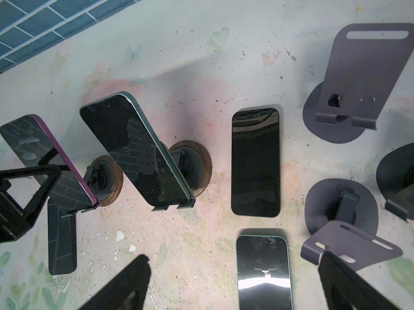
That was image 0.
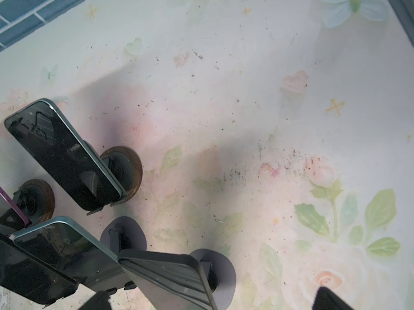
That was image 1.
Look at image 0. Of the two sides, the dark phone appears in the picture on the left.
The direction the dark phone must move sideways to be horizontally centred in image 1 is right.
